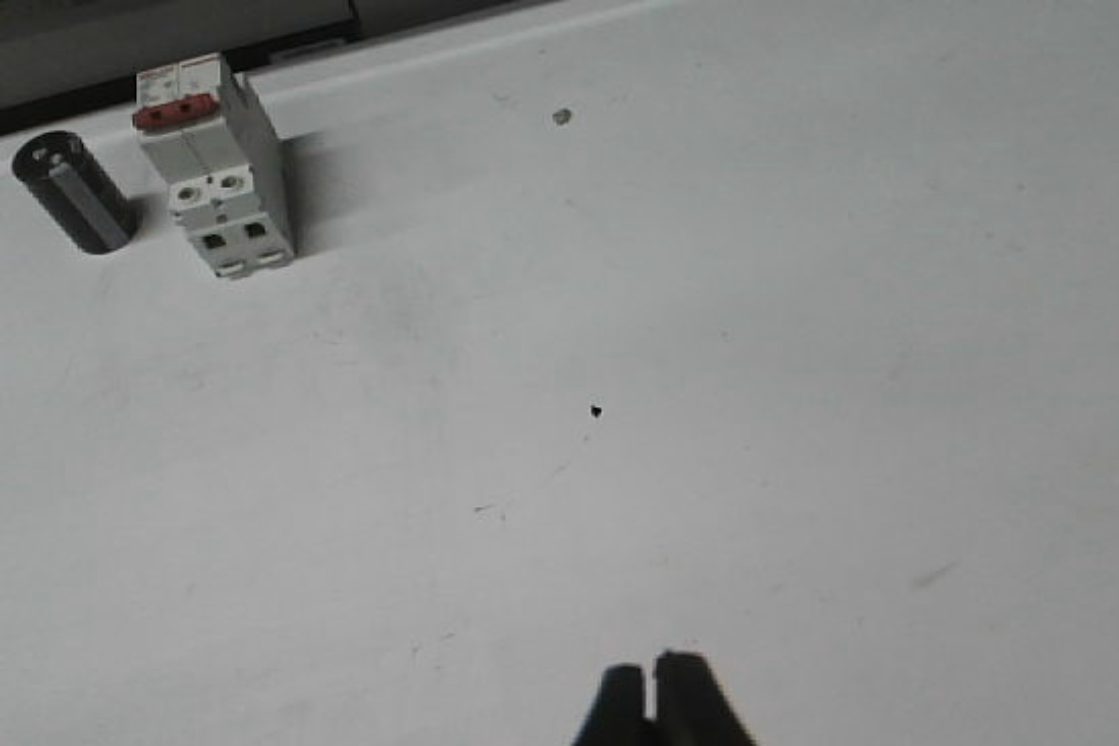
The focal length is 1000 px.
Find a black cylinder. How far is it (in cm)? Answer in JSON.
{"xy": [56, 168], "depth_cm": 41.9}
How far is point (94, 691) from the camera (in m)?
0.350
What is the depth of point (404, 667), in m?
0.343
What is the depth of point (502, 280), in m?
0.426
